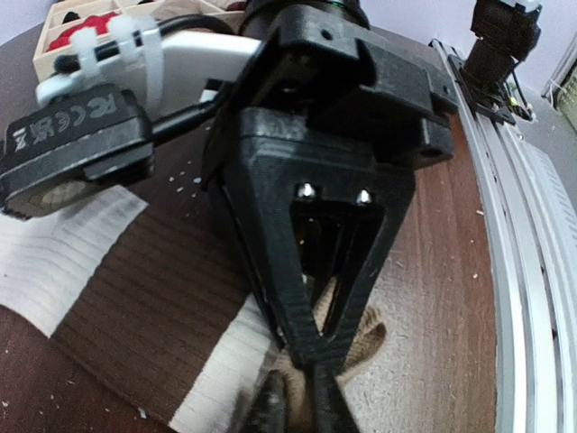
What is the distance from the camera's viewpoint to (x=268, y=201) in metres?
0.082

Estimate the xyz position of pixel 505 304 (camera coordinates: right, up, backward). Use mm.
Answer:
(124, -47, -147)

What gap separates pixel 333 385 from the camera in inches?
3.08

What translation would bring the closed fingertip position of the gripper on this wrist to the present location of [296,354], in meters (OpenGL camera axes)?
(-0.001, 0.011, 0.002)

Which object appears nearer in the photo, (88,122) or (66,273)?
(88,122)

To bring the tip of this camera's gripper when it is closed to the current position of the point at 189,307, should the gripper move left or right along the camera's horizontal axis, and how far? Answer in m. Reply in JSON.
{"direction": "left", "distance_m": 0.046}

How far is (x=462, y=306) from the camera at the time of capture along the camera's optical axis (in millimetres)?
141

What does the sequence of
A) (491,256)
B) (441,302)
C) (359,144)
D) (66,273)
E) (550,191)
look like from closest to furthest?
(359,144) < (66,273) < (441,302) < (491,256) < (550,191)

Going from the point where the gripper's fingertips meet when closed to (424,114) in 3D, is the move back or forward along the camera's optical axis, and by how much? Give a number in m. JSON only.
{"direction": "back", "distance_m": 0.018}

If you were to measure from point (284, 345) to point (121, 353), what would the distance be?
6.7 cm

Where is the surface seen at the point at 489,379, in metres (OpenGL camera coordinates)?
(0.096, -0.077, -0.118)

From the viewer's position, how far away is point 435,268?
153 millimetres

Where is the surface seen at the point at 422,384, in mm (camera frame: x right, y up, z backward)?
(56, -71, -114)

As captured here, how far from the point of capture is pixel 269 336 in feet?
0.387

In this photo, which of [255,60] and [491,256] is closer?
[255,60]

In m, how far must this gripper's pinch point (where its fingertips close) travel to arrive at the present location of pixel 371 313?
0.039

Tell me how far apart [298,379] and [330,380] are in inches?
0.47

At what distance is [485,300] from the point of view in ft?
0.477

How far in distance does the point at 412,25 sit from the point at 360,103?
590 mm

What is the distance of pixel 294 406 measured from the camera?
0.080 m

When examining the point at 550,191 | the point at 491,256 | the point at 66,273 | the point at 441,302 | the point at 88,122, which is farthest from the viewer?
the point at 550,191

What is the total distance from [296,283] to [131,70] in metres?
0.078

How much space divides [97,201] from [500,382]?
0.233 metres

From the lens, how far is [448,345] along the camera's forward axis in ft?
0.416

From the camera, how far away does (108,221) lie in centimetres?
13.5

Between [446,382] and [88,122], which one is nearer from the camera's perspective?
[88,122]
